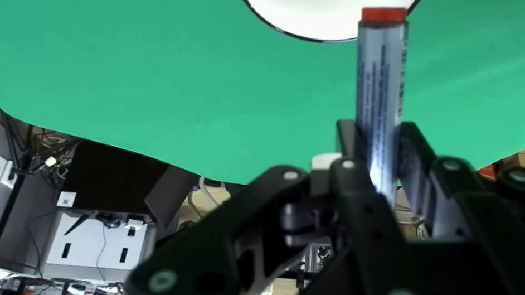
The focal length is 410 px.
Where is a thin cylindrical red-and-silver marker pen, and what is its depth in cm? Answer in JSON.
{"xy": [382, 77], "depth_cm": 14.6}
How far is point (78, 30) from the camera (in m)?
0.385
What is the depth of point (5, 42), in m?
0.410
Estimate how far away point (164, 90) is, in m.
0.468
